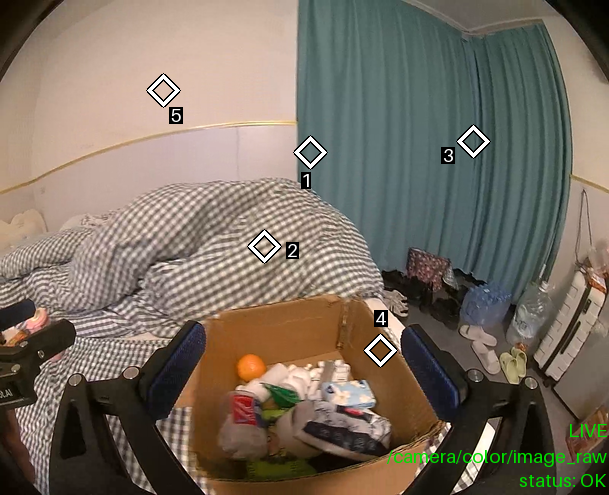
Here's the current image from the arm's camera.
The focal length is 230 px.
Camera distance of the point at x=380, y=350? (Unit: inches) 11.9 in
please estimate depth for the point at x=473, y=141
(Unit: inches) 57.1 in
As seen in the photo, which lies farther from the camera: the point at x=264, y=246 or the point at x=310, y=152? The point at x=310, y=152
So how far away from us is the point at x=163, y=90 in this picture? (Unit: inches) 35.4 in
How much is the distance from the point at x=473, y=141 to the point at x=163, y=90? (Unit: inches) 90.9 in
